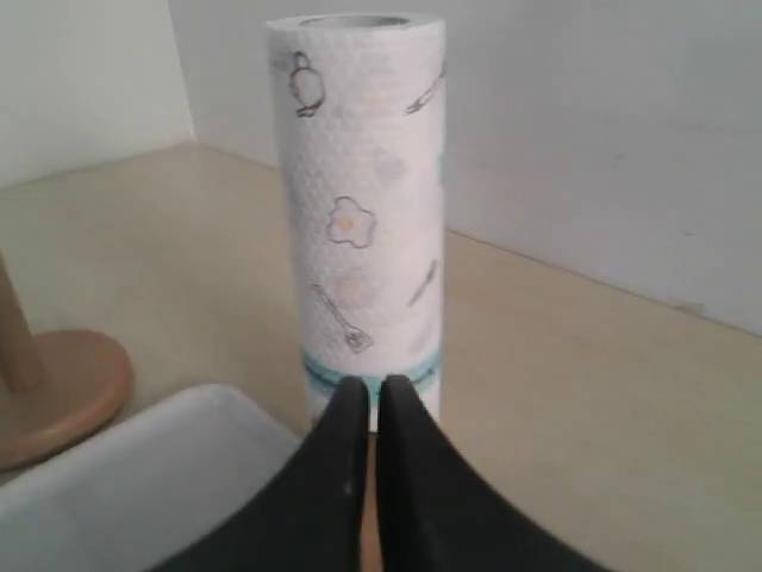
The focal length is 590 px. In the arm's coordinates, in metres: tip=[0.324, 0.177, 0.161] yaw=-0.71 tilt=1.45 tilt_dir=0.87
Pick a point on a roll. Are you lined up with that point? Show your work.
Roll: pixel (363, 215)
Going straight down, the gripper lands: below the picture
Error right in the picture ≈ -0.006 m
Error up in the picture ≈ 0.143 m
Picture right, in the arm's axes = (cos(yaw), sin(yaw)) = (cos(-0.71), sin(-0.71)) = (0.758, -0.652)
Picture up, in the arm's axes = (-sin(yaw), cos(yaw)) = (0.652, 0.758)
Move = error right * picture right + error up * picture up = -0.006 * (0.758, -0.652) + 0.143 * (0.652, 0.758) = (0.089, 0.112) m
Target = tip + move = (0.324, 0.177) + (0.089, 0.112) = (0.413, 0.289) m
Length of the move = sqrt(0.089^2 + 0.112^2) = 0.143 m
Lined up (within 0.02 m)? 0.143 >= 0.02, so no
